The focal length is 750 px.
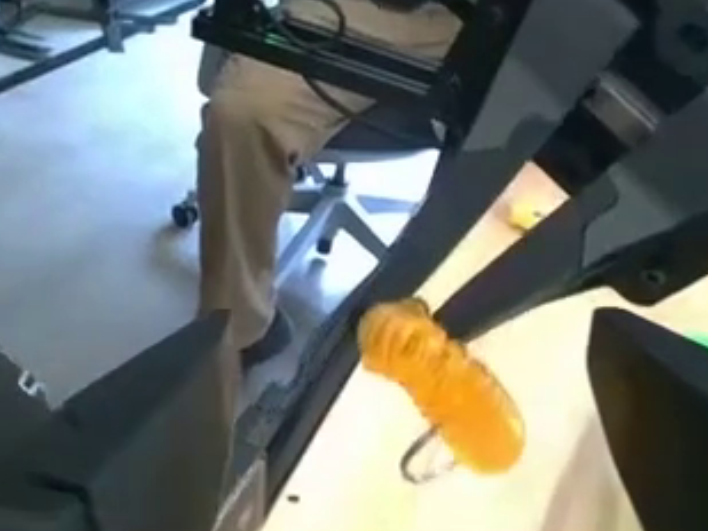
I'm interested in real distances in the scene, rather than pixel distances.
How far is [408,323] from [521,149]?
0.05m

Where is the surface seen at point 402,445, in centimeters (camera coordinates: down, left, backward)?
(8.0, -2.2, -34.0)

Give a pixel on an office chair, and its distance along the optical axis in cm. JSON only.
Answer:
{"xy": [335, 216], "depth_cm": 176.3}

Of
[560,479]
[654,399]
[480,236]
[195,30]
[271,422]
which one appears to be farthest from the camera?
[195,30]

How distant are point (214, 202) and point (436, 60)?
1.852ft

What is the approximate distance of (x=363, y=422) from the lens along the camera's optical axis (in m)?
0.35

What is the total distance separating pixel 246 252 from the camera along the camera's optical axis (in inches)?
46.69

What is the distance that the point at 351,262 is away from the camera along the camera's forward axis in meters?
1.74

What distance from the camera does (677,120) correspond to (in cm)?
14.1

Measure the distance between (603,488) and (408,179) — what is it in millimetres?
1666

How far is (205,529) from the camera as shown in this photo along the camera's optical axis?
9.1 centimetres

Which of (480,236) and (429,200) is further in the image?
(480,236)

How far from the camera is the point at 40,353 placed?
4.690 feet

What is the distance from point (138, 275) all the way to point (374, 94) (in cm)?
115.5

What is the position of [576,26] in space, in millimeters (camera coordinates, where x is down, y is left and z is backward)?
(-48, -44, -144)

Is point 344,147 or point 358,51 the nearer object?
point 358,51

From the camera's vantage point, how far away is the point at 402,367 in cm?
12.0

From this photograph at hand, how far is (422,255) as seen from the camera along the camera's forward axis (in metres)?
0.14
